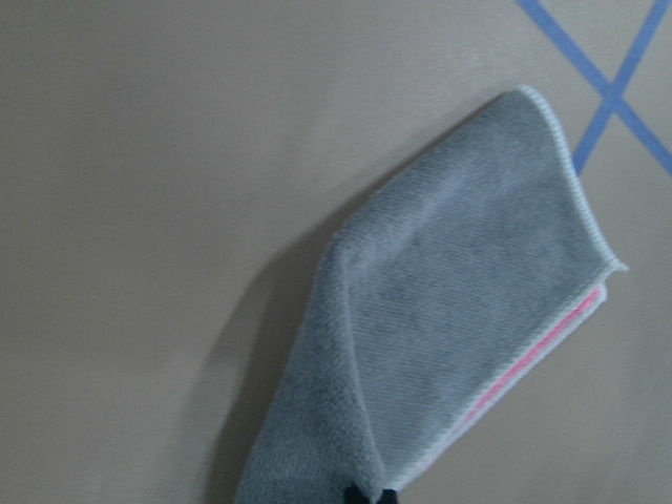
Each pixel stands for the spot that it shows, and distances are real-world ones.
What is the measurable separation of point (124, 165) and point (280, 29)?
0.273ft

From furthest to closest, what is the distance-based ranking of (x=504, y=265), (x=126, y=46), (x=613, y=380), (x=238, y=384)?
(x=613, y=380), (x=504, y=265), (x=238, y=384), (x=126, y=46)

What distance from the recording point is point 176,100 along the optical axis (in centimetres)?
18.8

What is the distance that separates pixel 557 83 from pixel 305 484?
0.742 feet

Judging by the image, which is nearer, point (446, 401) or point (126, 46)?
point (126, 46)

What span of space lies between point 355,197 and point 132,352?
0.111 metres

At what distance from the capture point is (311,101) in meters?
0.206

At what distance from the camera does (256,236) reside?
20.3 centimetres

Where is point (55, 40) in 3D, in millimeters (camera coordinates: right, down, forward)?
(-100, -76, 172)

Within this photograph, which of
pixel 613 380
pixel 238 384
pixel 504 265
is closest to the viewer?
pixel 238 384

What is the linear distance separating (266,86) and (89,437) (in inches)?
6.03

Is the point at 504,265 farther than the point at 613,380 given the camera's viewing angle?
No

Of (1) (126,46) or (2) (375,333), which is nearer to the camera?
(1) (126,46)

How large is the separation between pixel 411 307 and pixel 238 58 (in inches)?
4.97

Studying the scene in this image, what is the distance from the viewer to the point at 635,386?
0.964ft

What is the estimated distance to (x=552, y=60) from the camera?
0.251 metres

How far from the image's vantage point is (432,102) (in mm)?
227

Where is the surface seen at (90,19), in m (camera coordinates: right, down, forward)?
(-0.089, -0.085, 0.176)

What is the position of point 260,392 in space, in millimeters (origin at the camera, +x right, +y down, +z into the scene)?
(-32, 59, 207)

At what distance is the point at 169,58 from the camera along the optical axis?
0.186 metres

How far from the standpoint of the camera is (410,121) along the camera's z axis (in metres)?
0.223

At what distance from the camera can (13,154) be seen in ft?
0.559

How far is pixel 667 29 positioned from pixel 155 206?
0.301 m
